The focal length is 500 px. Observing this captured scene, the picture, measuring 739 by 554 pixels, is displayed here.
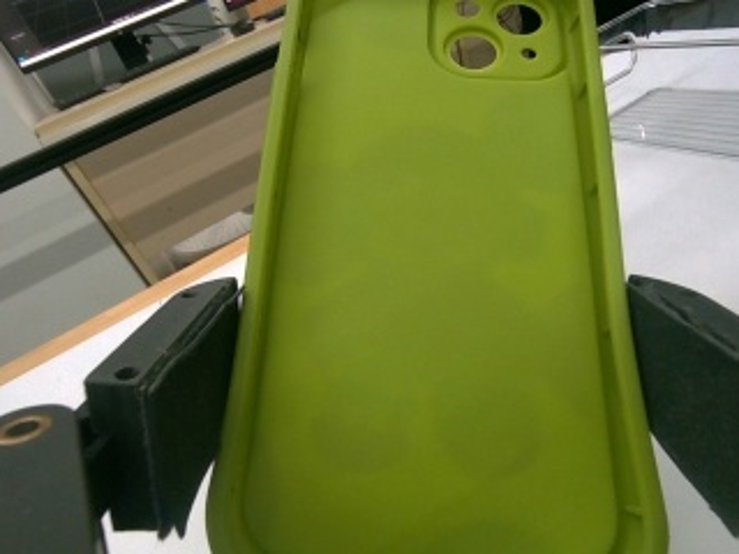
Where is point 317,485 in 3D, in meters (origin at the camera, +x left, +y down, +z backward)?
(0.008, 0.034, -0.081)

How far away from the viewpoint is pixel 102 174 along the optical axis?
1312mm

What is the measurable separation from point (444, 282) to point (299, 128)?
0.147ft

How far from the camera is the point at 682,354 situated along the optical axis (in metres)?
0.073

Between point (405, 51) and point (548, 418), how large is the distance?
83 millimetres

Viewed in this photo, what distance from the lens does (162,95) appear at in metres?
1.022

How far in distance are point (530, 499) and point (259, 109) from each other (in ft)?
4.831

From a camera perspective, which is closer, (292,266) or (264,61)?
(292,266)

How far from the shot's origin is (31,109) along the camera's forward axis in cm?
131.8

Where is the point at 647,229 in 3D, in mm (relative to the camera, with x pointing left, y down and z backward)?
(-158, -27, -281)

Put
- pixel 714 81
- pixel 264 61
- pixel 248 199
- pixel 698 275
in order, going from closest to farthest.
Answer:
pixel 698 275 < pixel 714 81 < pixel 264 61 < pixel 248 199

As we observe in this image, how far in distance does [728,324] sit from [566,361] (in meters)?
0.024

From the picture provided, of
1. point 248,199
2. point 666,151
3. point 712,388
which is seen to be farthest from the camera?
point 248,199

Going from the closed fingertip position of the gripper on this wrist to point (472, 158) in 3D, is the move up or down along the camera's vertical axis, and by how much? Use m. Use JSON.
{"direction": "up", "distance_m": 0.030}

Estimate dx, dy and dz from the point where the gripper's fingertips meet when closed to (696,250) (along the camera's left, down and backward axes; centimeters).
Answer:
(-15.6, -2.0, -14.1)

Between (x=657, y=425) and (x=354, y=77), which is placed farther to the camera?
(x=354, y=77)

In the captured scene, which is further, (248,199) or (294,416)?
(248,199)

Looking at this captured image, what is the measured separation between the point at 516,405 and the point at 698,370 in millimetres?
27

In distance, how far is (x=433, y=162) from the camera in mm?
100

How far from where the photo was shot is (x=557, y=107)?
10.3 centimetres

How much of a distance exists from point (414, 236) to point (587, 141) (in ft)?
0.127

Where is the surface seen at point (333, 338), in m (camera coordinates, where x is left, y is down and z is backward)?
(0.006, 0.011, -0.088)

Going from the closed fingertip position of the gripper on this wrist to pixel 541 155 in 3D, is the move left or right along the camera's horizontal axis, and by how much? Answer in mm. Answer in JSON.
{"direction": "right", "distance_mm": 22}

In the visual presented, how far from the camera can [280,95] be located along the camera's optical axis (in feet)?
0.330

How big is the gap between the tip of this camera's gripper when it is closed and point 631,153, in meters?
0.318

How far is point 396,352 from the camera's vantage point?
0.087 m

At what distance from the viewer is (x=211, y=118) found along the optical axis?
1.374 metres
